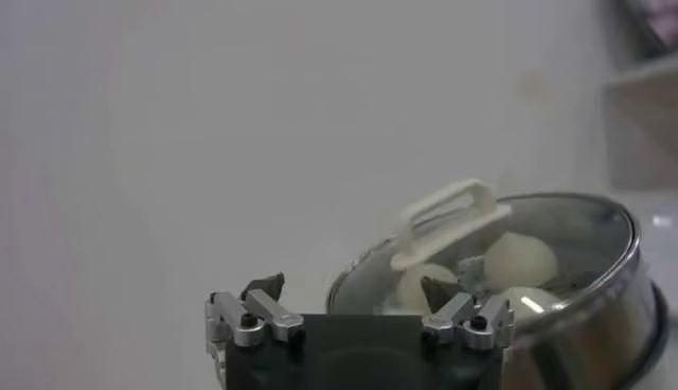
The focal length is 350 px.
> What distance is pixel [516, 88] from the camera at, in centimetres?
80.6 cm from the camera.
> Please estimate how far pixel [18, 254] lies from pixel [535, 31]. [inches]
Just about 44.3 in.
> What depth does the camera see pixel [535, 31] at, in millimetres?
It's 819 mm away.
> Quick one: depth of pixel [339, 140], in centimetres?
I'd estimate 68.5 cm.
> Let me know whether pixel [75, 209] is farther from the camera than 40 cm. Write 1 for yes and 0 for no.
1
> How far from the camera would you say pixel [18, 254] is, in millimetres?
Looks like 557 mm.
